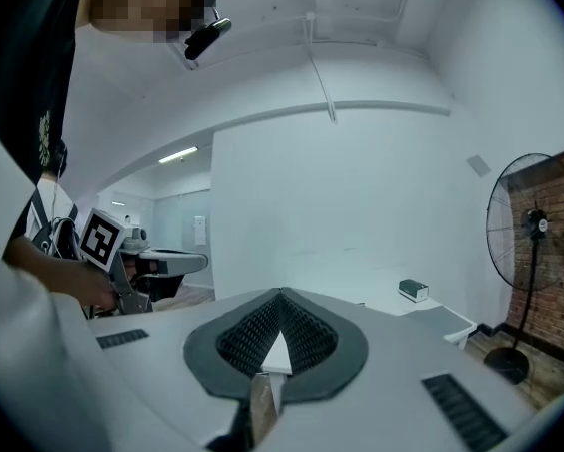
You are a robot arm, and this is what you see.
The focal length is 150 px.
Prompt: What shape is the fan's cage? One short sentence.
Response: The fan's cage is round.

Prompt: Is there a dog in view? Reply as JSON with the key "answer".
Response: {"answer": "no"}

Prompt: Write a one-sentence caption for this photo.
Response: A gripper's-eye view of a white-walled room with a person at the left and a standing fan at the right.

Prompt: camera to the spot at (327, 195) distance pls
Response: about 99.7 cm

